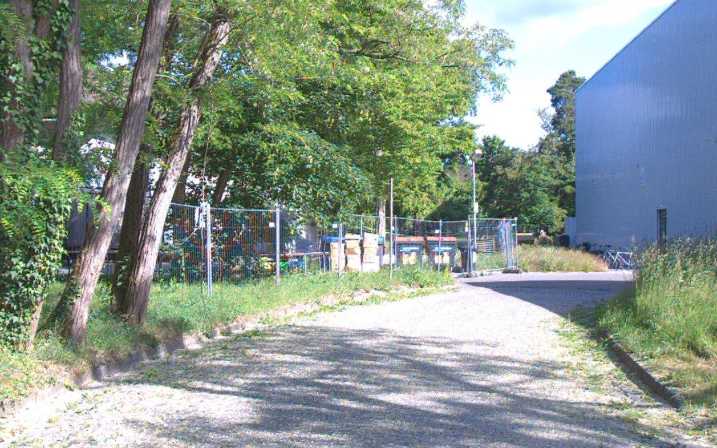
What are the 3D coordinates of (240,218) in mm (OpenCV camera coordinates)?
(-2740, -129, 21219)

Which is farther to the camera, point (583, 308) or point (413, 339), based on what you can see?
point (583, 308)

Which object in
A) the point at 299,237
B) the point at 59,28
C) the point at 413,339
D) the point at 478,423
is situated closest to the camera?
the point at 478,423

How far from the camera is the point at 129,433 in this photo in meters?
6.91

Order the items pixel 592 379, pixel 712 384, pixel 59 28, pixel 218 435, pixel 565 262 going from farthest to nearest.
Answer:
pixel 565 262 → pixel 592 379 → pixel 712 384 → pixel 59 28 → pixel 218 435

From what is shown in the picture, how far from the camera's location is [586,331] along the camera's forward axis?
14932 millimetres

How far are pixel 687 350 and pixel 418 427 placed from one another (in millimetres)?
5029

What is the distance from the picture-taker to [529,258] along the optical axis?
39.5 m

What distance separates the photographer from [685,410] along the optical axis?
8408mm

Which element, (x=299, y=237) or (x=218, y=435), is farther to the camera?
(x=299, y=237)

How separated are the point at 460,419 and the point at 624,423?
1348 millimetres

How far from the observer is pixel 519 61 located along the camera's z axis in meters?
22.7

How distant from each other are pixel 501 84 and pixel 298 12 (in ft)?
44.2

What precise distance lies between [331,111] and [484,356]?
12.1 m

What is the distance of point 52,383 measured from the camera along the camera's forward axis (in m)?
8.92

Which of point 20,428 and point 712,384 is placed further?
point 712,384

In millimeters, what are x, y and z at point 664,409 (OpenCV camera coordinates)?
(2731, 1578, 8369)

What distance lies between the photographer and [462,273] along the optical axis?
33.3 meters

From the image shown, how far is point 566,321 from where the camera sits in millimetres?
16344

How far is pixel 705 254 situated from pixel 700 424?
24.2 feet

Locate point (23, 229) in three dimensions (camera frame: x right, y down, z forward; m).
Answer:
(-3.06, 0.05, 8.27)

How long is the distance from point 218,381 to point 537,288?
650 inches

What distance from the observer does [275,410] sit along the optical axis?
786 cm
